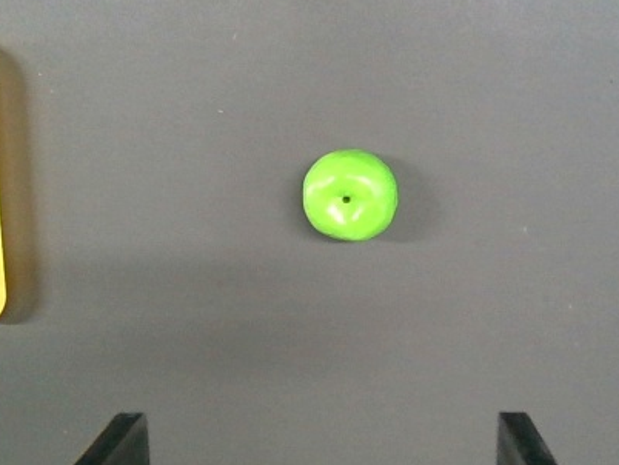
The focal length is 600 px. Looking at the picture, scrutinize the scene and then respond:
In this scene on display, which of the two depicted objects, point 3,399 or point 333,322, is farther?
point 3,399

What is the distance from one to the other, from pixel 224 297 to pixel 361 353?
5.57 inches

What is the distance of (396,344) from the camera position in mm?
568

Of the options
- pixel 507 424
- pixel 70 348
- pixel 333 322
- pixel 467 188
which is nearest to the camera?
pixel 507 424

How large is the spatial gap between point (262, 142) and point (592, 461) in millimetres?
448

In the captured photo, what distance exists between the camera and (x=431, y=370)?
1.870ft

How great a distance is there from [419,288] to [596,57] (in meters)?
0.254

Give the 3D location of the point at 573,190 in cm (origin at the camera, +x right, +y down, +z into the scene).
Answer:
(23.5, -3.8, 51.3)

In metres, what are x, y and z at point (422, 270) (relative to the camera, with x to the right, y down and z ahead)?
(0.105, 0.035, 0.547)

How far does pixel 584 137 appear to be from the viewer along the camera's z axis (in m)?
0.502

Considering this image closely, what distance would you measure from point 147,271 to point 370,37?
0.299 metres

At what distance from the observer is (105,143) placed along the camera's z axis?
553mm

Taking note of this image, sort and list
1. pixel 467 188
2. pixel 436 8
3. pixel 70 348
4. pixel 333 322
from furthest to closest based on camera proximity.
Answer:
pixel 70 348
pixel 333 322
pixel 467 188
pixel 436 8

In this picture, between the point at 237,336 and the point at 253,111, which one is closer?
the point at 253,111

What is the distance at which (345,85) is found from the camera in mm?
515

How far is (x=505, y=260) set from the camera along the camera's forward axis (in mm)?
536

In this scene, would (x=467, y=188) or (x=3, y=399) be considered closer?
(x=467, y=188)

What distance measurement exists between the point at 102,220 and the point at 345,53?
27.3 centimetres

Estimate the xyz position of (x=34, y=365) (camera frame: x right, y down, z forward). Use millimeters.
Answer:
(-275, 133, 617)

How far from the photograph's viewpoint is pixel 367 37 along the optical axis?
1.651 feet

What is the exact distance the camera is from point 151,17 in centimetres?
52.1

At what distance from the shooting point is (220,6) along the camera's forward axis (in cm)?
51.2

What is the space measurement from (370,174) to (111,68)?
25.1cm
